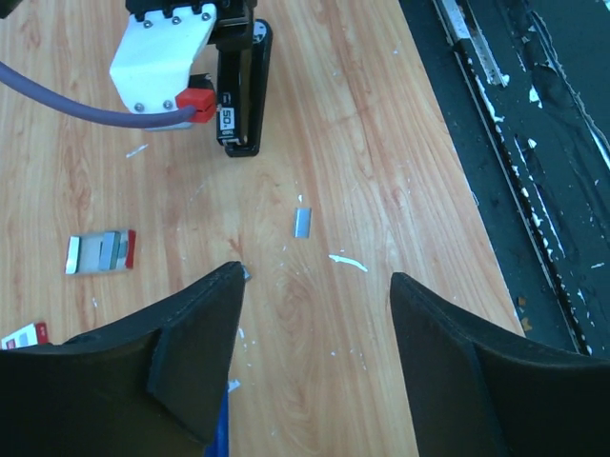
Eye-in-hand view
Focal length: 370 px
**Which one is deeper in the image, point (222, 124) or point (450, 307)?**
I think point (222, 124).

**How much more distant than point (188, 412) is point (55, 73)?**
Looks like 0.348 m.

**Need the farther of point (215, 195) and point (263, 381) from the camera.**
point (215, 195)

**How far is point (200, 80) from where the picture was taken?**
Around 0.236 m.

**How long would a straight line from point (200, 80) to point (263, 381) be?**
Estimated: 0.227 m.

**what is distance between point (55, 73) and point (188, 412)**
Just about 0.502 m.

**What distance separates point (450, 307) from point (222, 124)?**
Straight line: 0.272 m.

